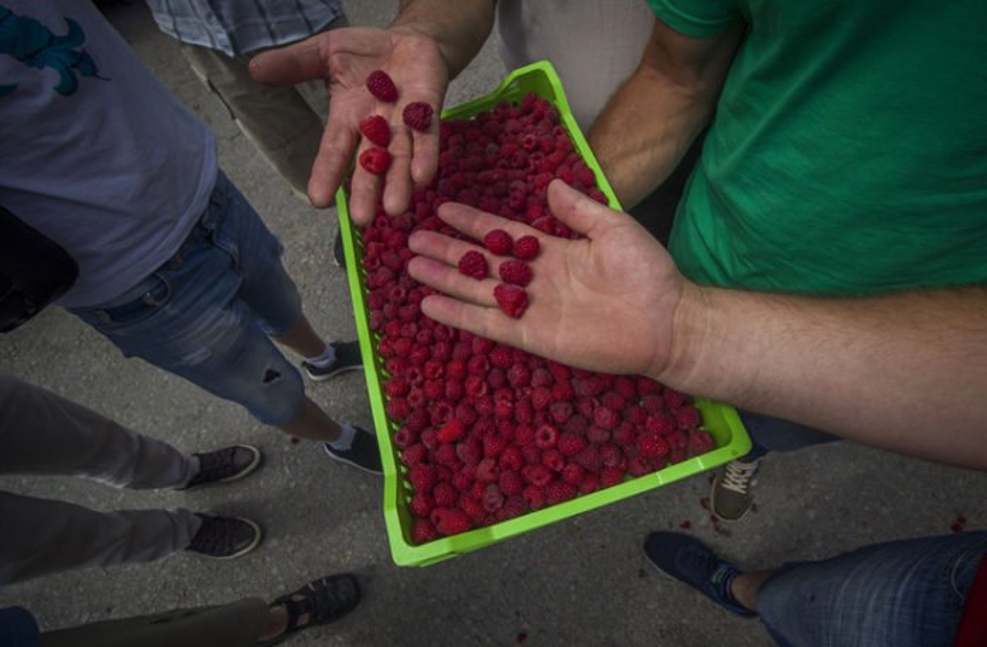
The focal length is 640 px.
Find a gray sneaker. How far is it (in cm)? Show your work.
Position in the image: (733, 490)
Edge pixels: (722, 520), (746, 461)
Size in pixels = √((746 − 722)² + (520 − 461)²) = 64 px
Physical size ≈ 13.4 cm
Depth = focal length × physical size ÷ size in pixels = 640 × 13.4 ÷ 64 = 134.0 cm
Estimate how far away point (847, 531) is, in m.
1.341
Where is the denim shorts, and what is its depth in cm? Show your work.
Position in the image: (216, 311)
Edge pixels: (185, 240), (264, 422)
Size in pixels = √((264 − 185)² + (422 − 240)²) = 198 px
Physical size ≈ 32.7 cm
Depth = focal length × physical size ÷ size in pixels = 640 × 32.7 ÷ 198 = 105.7 cm
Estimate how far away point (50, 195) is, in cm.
82.2
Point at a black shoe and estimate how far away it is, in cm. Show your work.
Position in the image: (695, 568)
Edge pixels: (648, 535), (755, 613)
Size in pixels = √((755 − 648)² + (613 − 535)²) = 132 px
Physical size ≈ 26.8 cm
Depth = focal length × physical size ÷ size in pixels = 640 × 26.8 ÷ 132 = 129.9 cm
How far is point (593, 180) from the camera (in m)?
1.034
